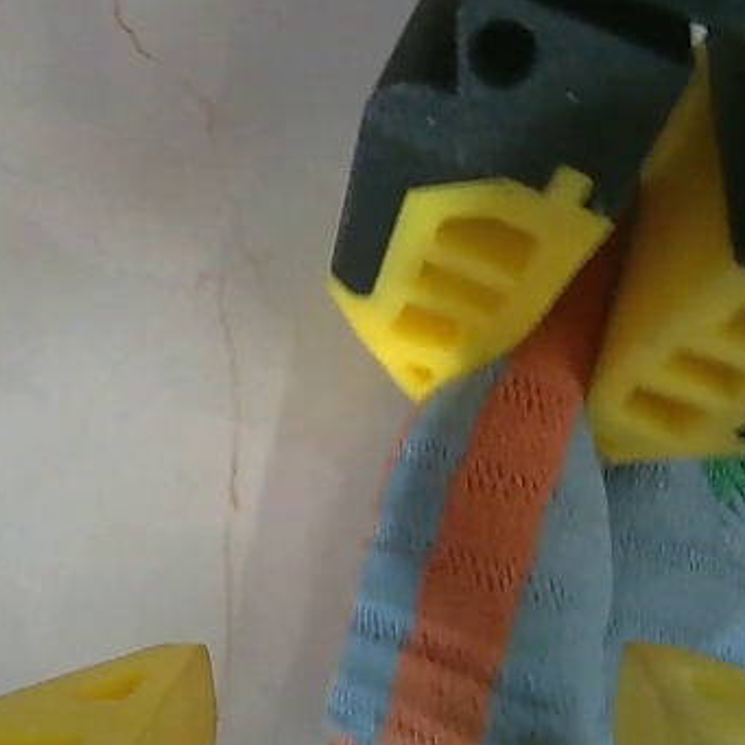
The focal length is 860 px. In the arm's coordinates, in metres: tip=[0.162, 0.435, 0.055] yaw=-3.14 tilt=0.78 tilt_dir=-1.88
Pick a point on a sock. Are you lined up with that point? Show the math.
Sock: at (475, 647)
Spot straight below the gripper: (412, 688)
Offset right in the picture ≈ 0.006 m
Offset up in the picture ≈ 0.004 m
Picture right, in the arm's axes = (cos(yaw), sin(yaw)) = (cos(-3.14), sin(-3.14)) = (-1.000, -0.002)
Picture up, in the arm's axes = (-sin(yaw), cos(yaw)) = (0.002, -1.000)
Move = offset right × picture right + offset up × picture up = 0.006 × (-1.000, -0.002) + 0.004 × (0.002, -1.000) = (-0.006, -0.004) m
Target = tip + move = (0.162, 0.435) + (-0.006, -0.004) = (0.156, 0.431) m
Distance to move = √((-0.006)² + (-0.004)²) = 0.007 m
Lined up (within 0.02 m)? 0.007 < 0.02, so yes
